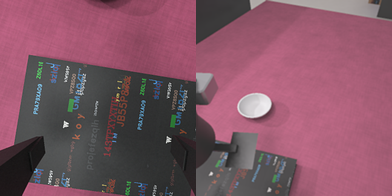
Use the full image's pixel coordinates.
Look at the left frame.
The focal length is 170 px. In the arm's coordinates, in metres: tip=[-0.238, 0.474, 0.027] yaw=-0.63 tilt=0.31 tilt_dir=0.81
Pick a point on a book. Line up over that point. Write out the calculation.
Book: pixel (108, 128)
Going straight down, the gripper lands at: (104, 131)
Gap right in the image ≈ 0.005 m
Gap up in the image ≈ 0.004 m
Image right, in the arm's axes = (cos(yaw), sin(yaw)) = (cos(-0.63), sin(-0.63)) = (0.808, -0.589)
Image up, in the arm's axes = (-sin(yaw), cos(yaw)) = (0.589, 0.808)
Move = gap right * image right + gap up * image up = 0.005 * (0.808, -0.589) + 0.004 * (0.589, 0.808) = (0.006, 0.000) m
Goal = tip + move = (-0.238, 0.474) + (0.006, 0.000) = (-0.232, 0.474) m
Length of the move = sqrt(0.006^2 + 0.000^2) = 0.006 m
Already lined up (within 0.02 m)? 0.006 < 0.02, so yes
